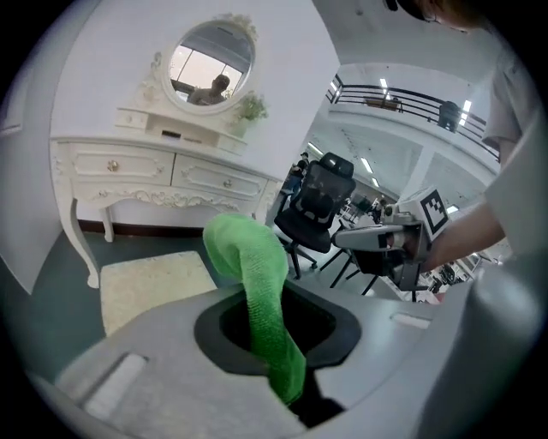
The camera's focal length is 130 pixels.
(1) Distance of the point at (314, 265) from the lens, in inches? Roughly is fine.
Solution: 56 inches
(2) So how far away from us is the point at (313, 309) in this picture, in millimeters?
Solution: 66 millimeters
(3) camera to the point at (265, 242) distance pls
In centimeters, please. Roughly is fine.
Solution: 9 centimeters
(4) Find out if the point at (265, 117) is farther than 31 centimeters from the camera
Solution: yes
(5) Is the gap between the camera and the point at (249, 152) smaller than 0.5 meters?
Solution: no
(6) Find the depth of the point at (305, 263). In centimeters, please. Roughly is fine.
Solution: 146 centimeters
